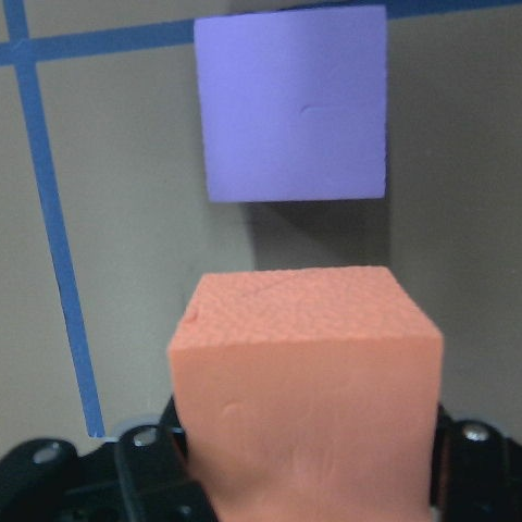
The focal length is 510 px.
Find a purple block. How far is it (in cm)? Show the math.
Location: (295, 103)
Endpoints: (200, 106), (386, 101)
Size in the image = sqrt((386 - 200)**2 + (106 - 101)**2) = 186 px
Real size ~ 6.0 cm
Distance from the camera = focal length * real size / size in the image = 510 * 6.0 / 186 = 16.5 cm
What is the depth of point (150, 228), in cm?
24.4
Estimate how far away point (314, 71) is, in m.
0.16
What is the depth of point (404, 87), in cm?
21.6
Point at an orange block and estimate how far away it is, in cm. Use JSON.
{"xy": [308, 380], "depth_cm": 11.4}
